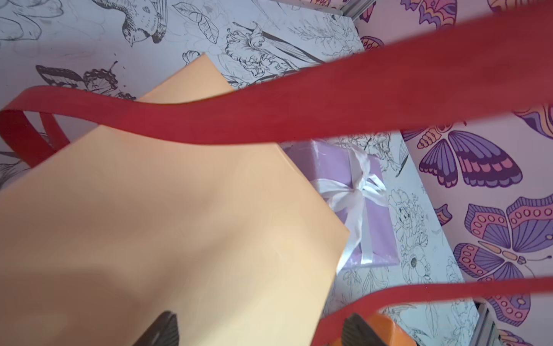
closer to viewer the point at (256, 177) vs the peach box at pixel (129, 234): the peach box at pixel (129, 234)
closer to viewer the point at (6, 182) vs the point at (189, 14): the point at (6, 182)
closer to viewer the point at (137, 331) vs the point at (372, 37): the point at (137, 331)
